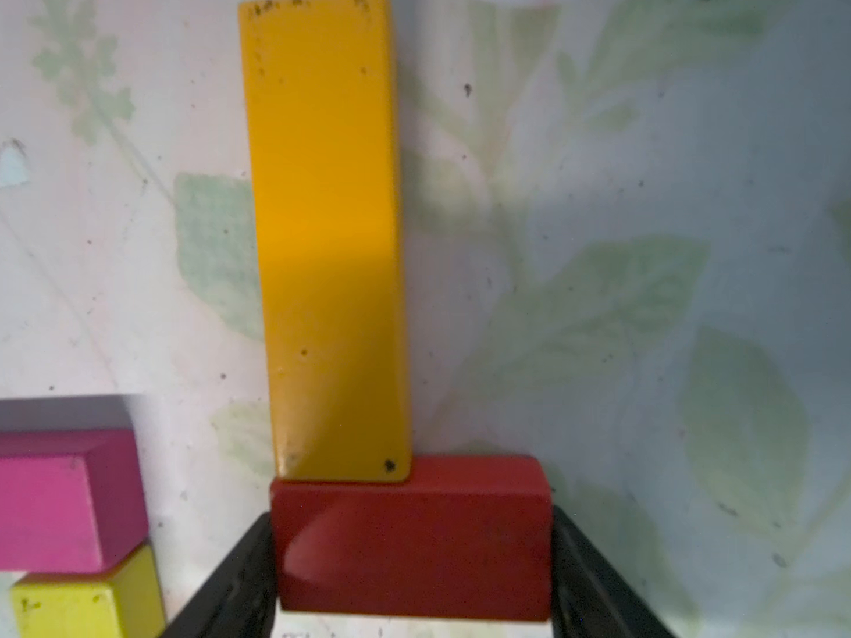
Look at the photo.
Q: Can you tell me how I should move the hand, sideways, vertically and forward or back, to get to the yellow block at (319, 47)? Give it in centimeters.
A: left 1.9 centimeters / up 9.4 centimeters / forward 2.4 centimeters
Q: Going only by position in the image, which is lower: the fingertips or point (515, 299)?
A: the fingertips
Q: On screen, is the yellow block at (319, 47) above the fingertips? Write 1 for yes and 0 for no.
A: 1
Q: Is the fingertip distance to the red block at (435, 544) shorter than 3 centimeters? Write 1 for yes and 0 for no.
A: 1
